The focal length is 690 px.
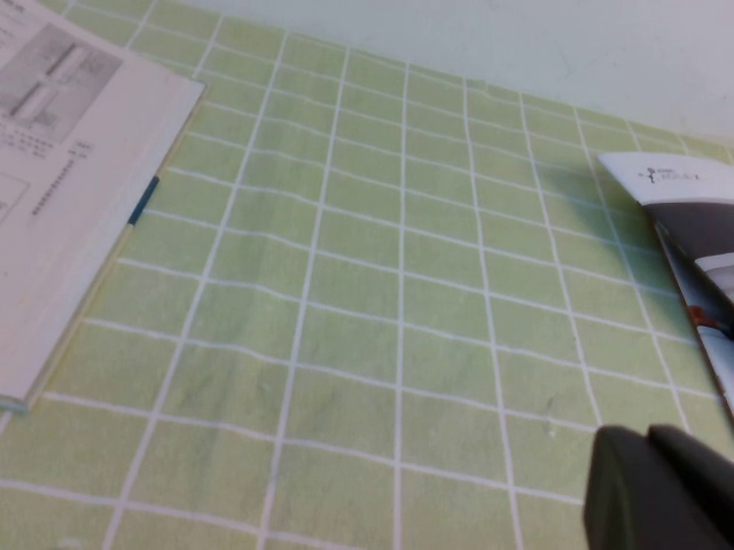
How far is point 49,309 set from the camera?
0.958 feet

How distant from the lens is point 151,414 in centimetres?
27.1

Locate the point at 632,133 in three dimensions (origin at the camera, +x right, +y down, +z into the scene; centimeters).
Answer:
(21.8, -12.8, 57.0)

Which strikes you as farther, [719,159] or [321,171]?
[719,159]

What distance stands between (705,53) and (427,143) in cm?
24.8

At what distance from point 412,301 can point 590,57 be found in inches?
12.22

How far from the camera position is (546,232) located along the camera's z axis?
436mm

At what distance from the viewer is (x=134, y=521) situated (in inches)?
9.46

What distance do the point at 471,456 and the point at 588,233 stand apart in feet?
0.68

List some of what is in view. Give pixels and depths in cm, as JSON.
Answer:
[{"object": "glossy booklet", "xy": [688, 229], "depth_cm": 41.5}]

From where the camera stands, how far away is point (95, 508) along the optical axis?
0.24 m

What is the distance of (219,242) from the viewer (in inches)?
13.76

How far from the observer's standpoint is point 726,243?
0.41 m

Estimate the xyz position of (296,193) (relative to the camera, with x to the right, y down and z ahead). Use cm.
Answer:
(-3.9, -5.6, 39.5)

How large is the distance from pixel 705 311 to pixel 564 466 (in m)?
0.16

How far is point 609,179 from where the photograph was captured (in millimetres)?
507

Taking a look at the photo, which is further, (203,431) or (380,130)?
(380,130)

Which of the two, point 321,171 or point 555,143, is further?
point 555,143
